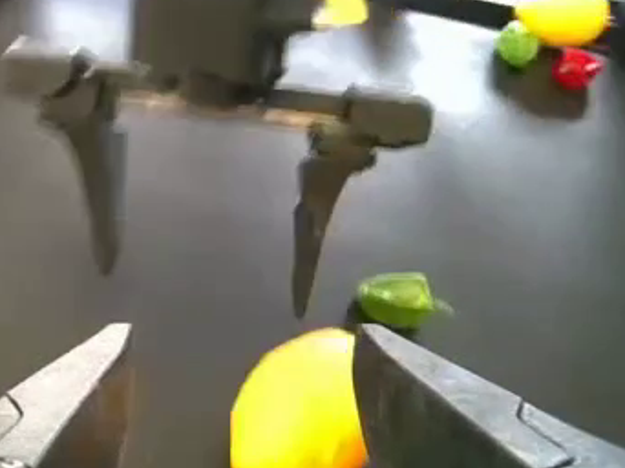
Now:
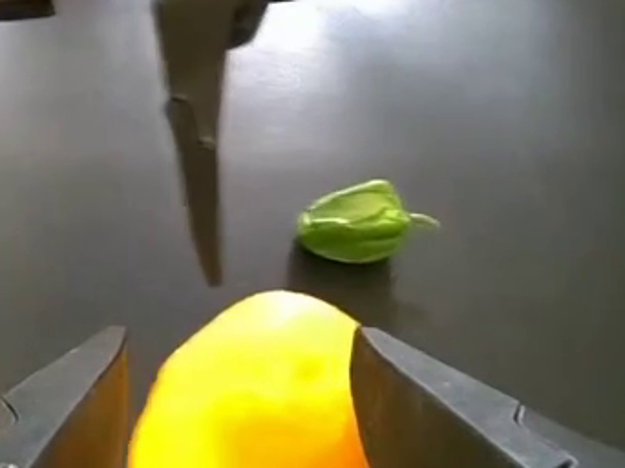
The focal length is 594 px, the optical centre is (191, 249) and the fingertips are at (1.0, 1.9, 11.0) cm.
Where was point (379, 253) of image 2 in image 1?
[407, 322]
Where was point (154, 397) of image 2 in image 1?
[246, 384]
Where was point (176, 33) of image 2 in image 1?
[313, 175]
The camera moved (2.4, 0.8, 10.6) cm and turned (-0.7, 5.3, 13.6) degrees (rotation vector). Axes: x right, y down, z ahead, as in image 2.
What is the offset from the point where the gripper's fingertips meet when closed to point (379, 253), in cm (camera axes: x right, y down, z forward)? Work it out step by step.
Match in image 1: (407, 322)
Lens distortion: small, but there's too little parallax to triangulate reliably
Depth ≈ 20.1 cm
Right of the camera = (x - centre x) * depth / focal length = (379 - 191) * 20.1 / 594 = 6.4 cm
Down from the camera = (y - centre y) * depth / focal length = (253 - 249) * 20.1 / 594 = 0.1 cm
Offset = (right, down, depth) - fingertips = (6.4, 0.1, 20.1) - (1.0, 1.9, 11.0) = (5.4, -1.8, 9.1) cm
Between the fingers? no
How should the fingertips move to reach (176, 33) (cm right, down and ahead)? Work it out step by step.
Match in image 1: (313, 175)
Lens distortion: small
With the camera's turn undone = (313, 175) rotated by (0.7, -5.3, -13.6) degrees = (236, 149)
Shift in y = 149 - 33 = 116 px
Pixels from centre = 149 - 249 = -100 px
Depth = (focal length * move down - pixels from centre * move ahead) / shift = (594 * 0.8 - (-100) * 10.6) / 116 = (475.2 - (-1060)) / 116 = 1535.2 / 116 = 13.2 cm
Right of the camera = (x - centre x) * depth / focal length = (176 - 191) * 13.2 / 594 = -0.3 cm
Down from the camera = (y - centre y) * depth / focal length = (33 - 249) * 13.2 / 594 = -4.8 cm
Offset = (right, down, depth) - fingertips = (-0.3, -4.8, 13.2) - (1.0, 1.9, 11.0) = (-1.3, -6.7, 2.2) cm
Between the fingers? no
